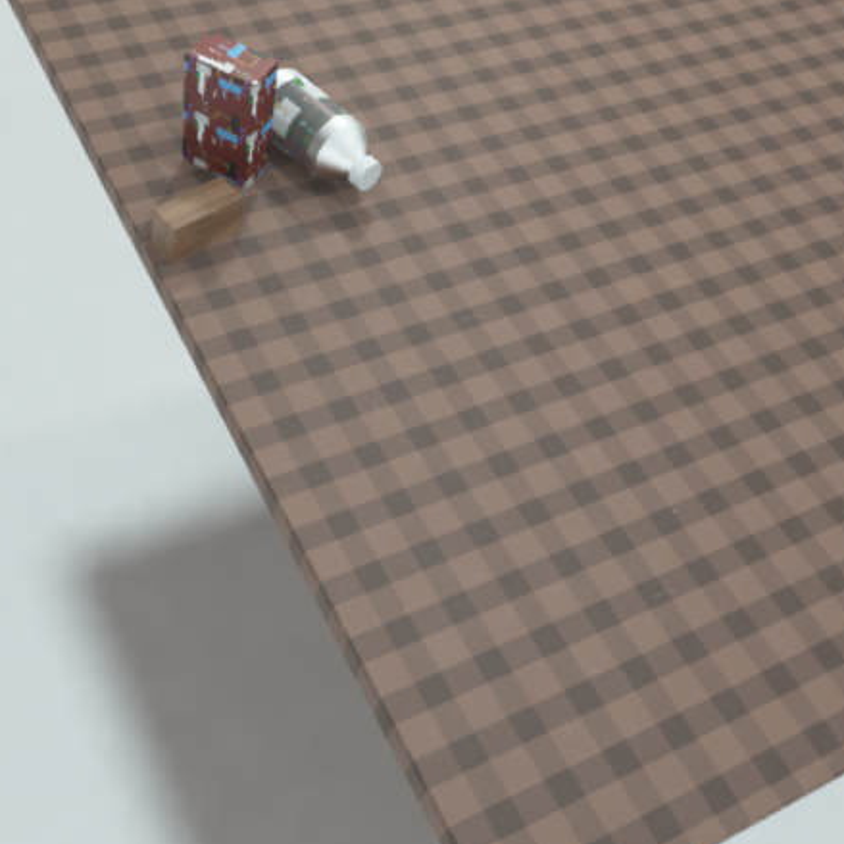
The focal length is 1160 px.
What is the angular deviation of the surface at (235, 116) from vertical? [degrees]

0 deg.

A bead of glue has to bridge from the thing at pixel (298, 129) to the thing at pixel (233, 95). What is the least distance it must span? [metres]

0.008 m.

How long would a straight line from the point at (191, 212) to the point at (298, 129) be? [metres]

0.143 m.

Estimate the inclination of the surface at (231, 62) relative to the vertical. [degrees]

89 deg.

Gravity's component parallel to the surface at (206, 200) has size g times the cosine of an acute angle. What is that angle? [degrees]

89 deg.

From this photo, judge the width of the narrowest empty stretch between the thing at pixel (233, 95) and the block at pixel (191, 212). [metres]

0.037 m.

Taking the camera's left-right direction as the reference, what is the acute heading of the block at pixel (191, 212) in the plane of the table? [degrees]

43 deg.

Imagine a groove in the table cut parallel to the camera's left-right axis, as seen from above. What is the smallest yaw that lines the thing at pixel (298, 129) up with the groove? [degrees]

45 deg.

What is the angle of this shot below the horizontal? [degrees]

53 deg.

